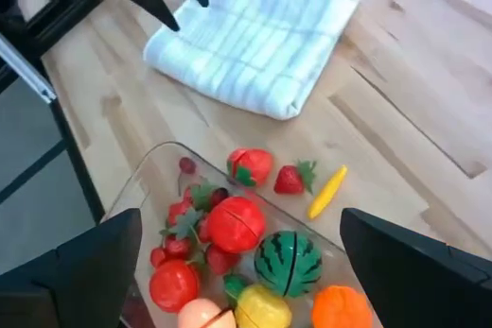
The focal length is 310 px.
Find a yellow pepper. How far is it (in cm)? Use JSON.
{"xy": [327, 190], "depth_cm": 32.3}
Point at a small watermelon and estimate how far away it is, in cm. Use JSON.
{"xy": [289, 263], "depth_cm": 26.5}
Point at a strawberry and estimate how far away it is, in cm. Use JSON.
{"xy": [296, 177], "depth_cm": 32.2}
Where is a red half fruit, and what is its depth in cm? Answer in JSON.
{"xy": [249, 165], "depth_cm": 32.8}
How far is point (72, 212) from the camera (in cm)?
149.4
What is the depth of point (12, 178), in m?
1.717
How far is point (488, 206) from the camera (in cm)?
27.9
